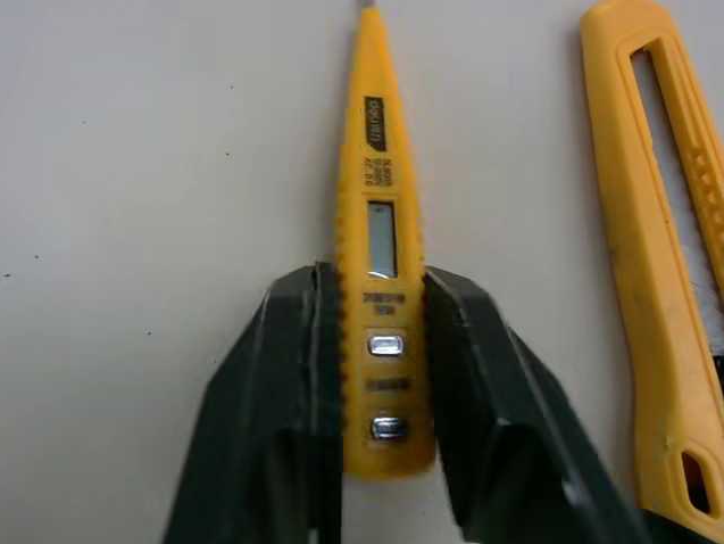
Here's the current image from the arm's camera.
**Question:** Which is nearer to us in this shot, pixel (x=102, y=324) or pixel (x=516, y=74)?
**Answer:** pixel (x=102, y=324)

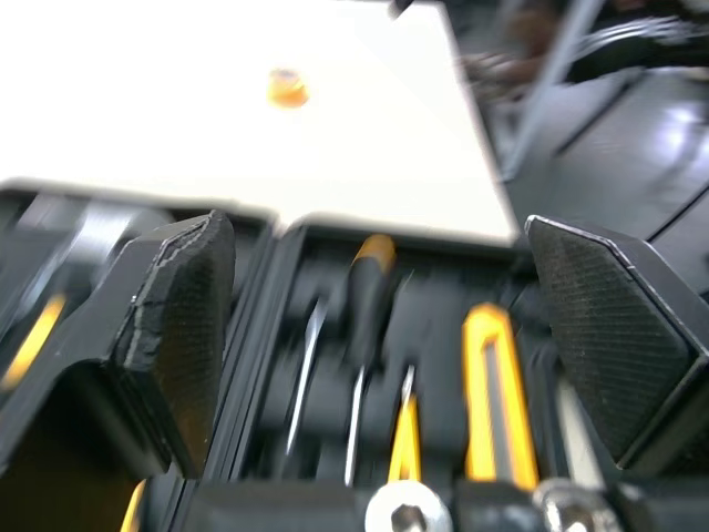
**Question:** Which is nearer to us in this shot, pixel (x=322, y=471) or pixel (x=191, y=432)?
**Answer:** pixel (x=191, y=432)

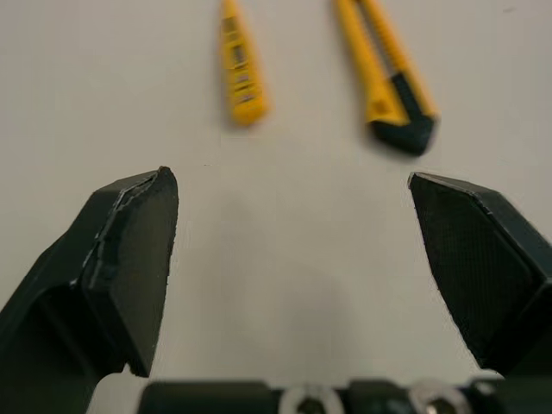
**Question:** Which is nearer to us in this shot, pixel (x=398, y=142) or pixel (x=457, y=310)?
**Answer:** pixel (x=457, y=310)

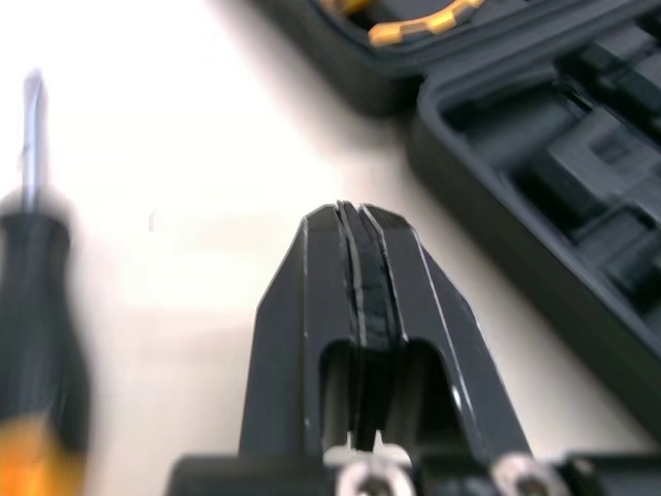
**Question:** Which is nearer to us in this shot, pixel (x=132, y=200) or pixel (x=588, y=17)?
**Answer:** pixel (x=132, y=200)

